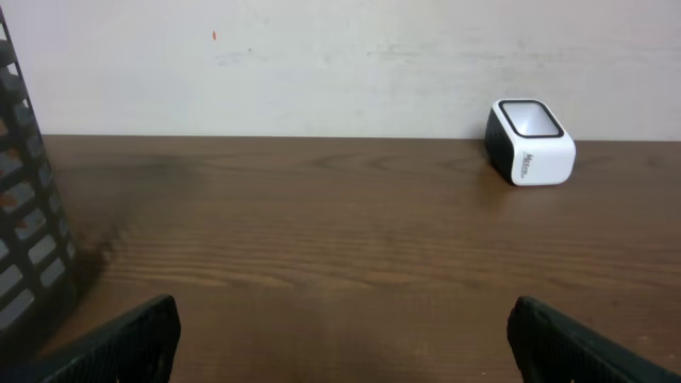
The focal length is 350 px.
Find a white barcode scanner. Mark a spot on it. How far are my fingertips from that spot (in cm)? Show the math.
Where the fingertips would meet: pixel (339, 314), depth ≈ 9.5 cm
White barcode scanner: pixel (528, 142), depth ≈ 45.1 cm
Forward = object depth − fingertip depth = 45.1 − 9.5 = 35.6 cm
Right of the fingertips ≈ 24.4 cm
Down from the fingertips ≈ -10.0 cm
Distance = √(forward² + right² + down²) = √(35.6² + 24.4² + (-10.0)²) = 44.3 cm
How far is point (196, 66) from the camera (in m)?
0.558
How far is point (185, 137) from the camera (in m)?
0.619
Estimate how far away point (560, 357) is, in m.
0.073
